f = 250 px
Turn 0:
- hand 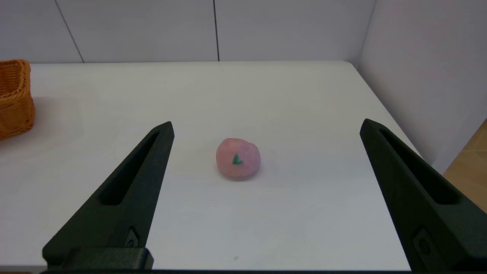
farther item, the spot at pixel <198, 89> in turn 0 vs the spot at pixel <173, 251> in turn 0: The spot at pixel <198, 89> in turn 0.
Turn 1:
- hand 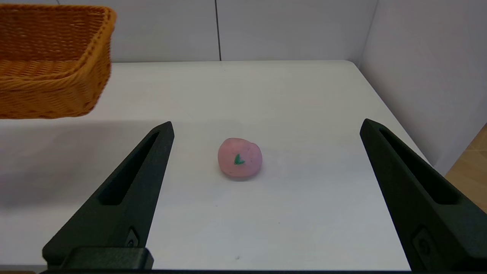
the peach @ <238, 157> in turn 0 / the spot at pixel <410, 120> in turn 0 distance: 332mm.
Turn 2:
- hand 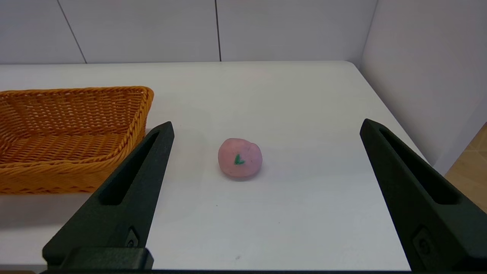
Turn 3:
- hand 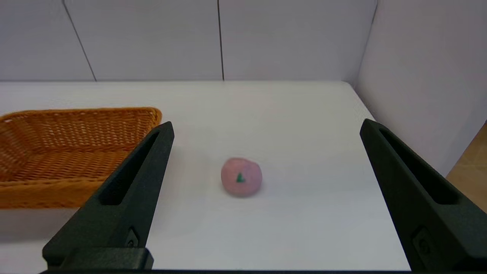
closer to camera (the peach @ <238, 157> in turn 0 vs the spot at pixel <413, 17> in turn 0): The peach @ <238, 157> in turn 0.
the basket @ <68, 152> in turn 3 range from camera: 452mm.
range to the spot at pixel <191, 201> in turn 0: 320mm.
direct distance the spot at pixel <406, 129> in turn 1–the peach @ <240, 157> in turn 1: 330mm.
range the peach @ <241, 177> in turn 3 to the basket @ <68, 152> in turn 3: 345mm.
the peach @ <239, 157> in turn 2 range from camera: 310mm.
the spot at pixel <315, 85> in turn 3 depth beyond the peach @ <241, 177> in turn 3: 295mm.
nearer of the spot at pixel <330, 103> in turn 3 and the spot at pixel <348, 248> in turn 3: The spot at pixel <348, 248> in turn 3.
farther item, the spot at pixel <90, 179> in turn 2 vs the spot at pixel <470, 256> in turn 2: The spot at pixel <90, 179> in turn 2.
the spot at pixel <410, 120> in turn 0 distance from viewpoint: 435mm.
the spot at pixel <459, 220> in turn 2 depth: 69mm.
